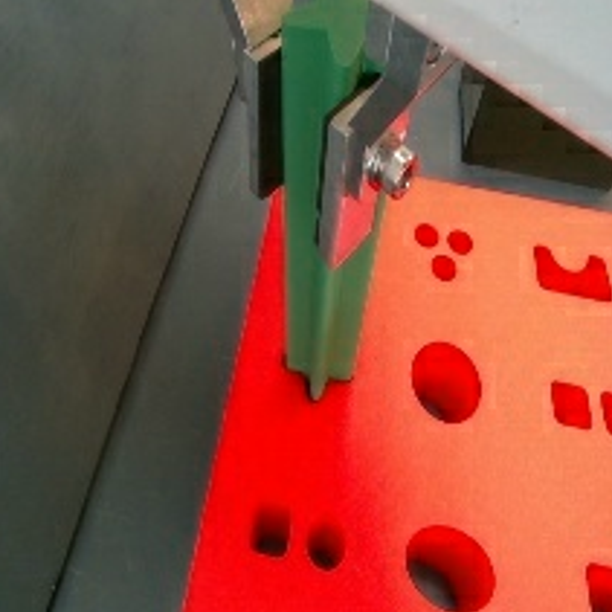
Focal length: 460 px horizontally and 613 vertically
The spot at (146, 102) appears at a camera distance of 31.7 centimeters.
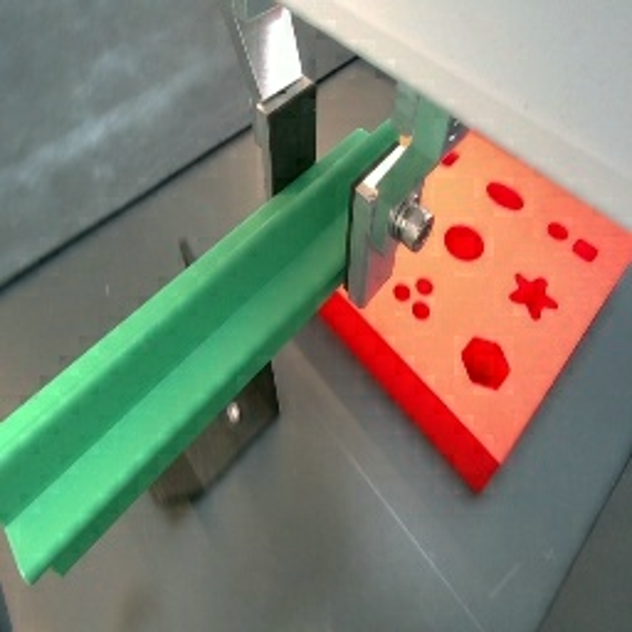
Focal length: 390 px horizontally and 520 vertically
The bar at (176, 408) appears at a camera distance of 11.6 centimeters.
